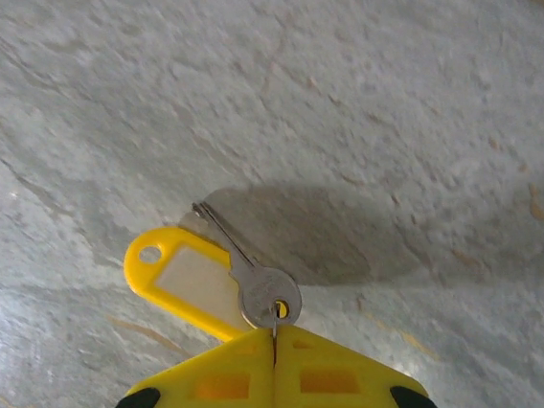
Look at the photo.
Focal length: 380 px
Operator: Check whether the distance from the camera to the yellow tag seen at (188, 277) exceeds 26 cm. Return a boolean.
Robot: False
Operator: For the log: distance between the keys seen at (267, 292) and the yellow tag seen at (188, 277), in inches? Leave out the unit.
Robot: 0.9
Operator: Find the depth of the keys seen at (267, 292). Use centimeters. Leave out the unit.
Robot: 10.4
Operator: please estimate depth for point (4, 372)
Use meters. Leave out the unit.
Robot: 0.133
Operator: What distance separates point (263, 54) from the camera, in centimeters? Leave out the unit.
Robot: 9.6
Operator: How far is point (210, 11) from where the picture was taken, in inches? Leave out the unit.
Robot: 3.8
